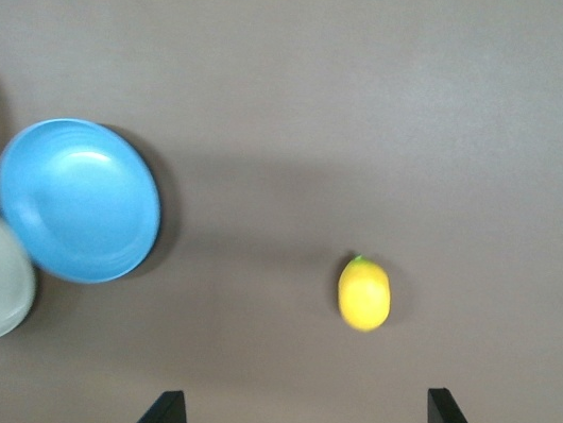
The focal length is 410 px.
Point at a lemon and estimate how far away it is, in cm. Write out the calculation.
Pixel: (363, 293)
Endpoints: (364, 257), (364, 332)
Size in pixels = 332 - 257 = 75 px
True size ~ 8.7 cm
Distance from the camera = focal length * true size / size in pixels = 410 * 8.7 / 75 = 47.6 cm
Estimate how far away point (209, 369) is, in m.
0.56
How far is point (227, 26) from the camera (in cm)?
44.8
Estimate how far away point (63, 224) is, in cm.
51.6
